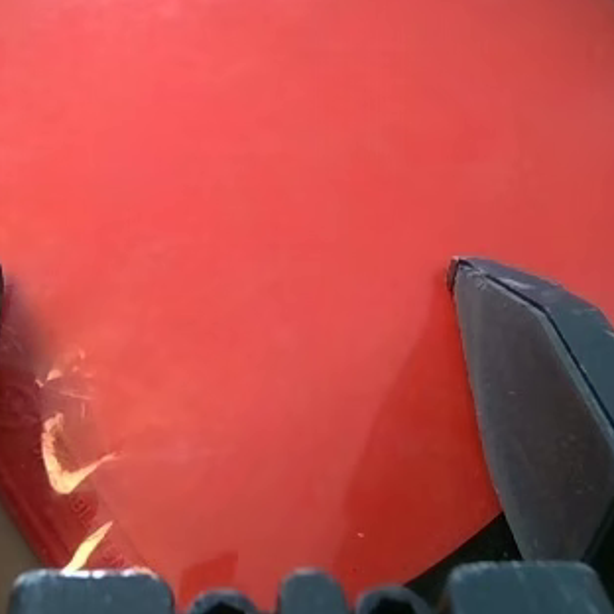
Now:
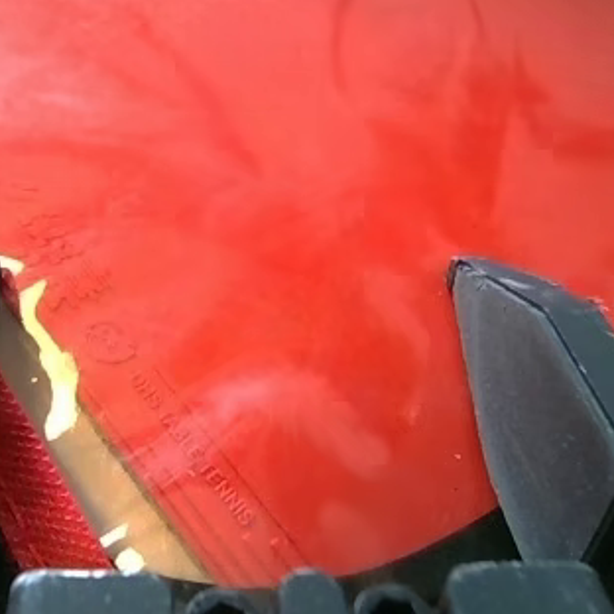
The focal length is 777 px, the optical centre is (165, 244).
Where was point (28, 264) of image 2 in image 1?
out of view
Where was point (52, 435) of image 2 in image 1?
out of view
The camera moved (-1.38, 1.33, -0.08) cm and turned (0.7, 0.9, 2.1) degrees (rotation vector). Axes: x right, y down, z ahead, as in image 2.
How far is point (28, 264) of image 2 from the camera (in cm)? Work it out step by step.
In image 1: out of view, so can't triangulate
Estimated depth ≈ 11.4 cm
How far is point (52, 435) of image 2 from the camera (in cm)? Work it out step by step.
In image 1: out of view, so can't triangulate
Estimated depth ≈ 10.8 cm
